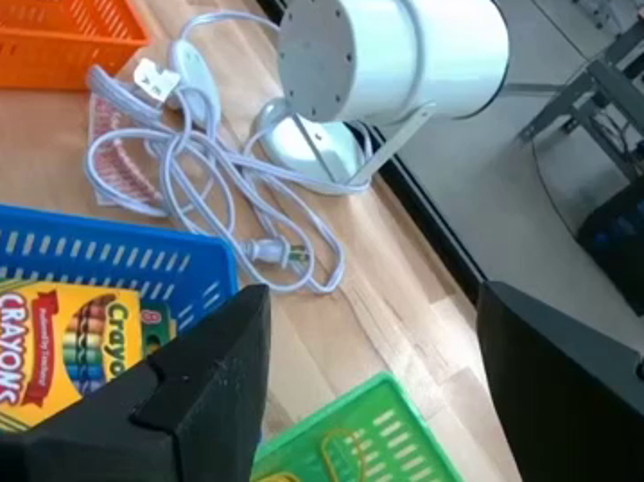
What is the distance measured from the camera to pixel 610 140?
299.5cm

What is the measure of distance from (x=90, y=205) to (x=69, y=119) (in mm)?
70

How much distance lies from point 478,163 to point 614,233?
0.676m

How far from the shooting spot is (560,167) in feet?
10.146

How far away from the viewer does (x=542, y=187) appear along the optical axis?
282.7 cm

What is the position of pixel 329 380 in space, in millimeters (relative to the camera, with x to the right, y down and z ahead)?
(5, 88, 376)

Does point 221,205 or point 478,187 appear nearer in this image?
point 221,205

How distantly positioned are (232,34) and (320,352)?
322 mm

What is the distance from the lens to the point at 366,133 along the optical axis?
52.3 cm

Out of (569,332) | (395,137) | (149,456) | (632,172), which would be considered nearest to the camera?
(149,456)

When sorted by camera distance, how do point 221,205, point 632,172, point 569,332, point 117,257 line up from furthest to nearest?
point 632,172
point 221,205
point 117,257
point 569,332

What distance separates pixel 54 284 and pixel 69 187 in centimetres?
9.6

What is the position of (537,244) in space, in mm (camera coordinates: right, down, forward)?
(917, 14, 2478)

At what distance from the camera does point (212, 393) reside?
7.1 cm

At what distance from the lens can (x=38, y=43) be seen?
335 millimetres

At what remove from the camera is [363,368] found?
1.303 feet

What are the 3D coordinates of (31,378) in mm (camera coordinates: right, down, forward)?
(-121, 57, 248)

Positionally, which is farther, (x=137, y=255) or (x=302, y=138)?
(x=302, y=138)

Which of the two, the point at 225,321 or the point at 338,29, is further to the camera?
the point at 338,29

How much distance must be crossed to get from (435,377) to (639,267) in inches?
96.56

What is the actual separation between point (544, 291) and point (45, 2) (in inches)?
85.57

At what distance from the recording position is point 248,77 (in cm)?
52.0

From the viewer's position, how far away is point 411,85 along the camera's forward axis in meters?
0.399
